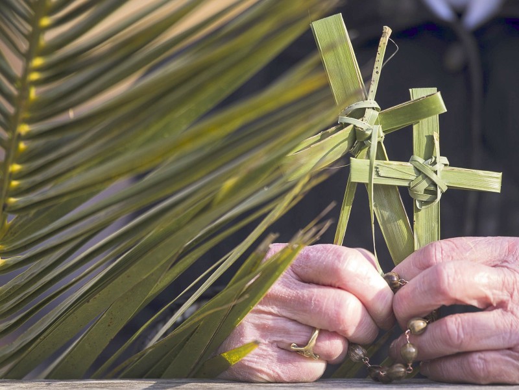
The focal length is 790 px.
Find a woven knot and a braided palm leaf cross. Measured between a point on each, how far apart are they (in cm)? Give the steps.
Woven knot: at (427, 181), depth ≈ 40.0 cm
Braided palm leaf cross: at (425, 177), depth ≈ 40.0 cm
Gap in the image plane ≈ 0.2 cm
Depth gap = 40.0 - 40.0 = 0.0 cm
Total distance = √(gap in the image plane² + depth gap²) = √(0.2² + 0.0²) = 0.2 cm
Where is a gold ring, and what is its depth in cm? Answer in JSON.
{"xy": [308, 346], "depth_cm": 36.4}
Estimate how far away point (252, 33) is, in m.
0.260
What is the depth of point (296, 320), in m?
0.374
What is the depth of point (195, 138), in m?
0.265
